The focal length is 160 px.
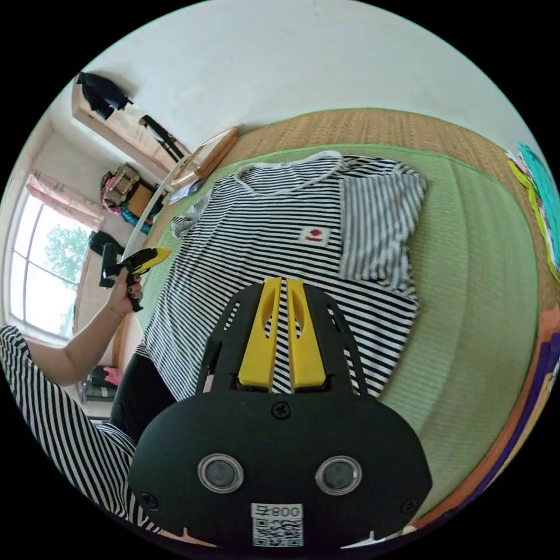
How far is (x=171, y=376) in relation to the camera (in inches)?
13.16

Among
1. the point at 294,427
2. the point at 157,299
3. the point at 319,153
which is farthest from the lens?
the point at 157,299

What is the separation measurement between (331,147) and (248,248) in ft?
1.107

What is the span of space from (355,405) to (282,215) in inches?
13.25

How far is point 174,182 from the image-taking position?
652 millimetres

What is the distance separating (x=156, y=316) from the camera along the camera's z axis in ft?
1.465

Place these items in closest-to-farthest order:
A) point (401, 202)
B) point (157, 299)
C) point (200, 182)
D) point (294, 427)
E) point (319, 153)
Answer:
point (294, 427)
point (401, 202)
point (319, 153)
point (157, 299)
point (200, 182)

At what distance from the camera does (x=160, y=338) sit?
15.82 inches

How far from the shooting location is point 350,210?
256mm

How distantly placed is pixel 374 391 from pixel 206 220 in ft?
1.887

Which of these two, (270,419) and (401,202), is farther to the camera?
(401,202)

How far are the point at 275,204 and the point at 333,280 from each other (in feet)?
0.730

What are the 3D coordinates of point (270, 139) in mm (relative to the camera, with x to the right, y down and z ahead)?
(-41, -527, 465)

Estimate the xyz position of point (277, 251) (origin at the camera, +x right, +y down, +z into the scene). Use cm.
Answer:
(-0.8, -5.8, 30.2)

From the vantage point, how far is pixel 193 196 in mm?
597

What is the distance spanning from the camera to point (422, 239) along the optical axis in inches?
7.35

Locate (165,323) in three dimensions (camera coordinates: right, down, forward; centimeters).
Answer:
(-34.5, 12.2, 40.8)

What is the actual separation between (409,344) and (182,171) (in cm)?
113.2

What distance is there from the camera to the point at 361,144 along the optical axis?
285 millimetres

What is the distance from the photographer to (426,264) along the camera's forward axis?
6.96 inches

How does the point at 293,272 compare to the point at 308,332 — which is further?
the point at 293,272

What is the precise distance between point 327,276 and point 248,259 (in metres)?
0.167

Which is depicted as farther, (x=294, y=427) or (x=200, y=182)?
(x=200, y=182)
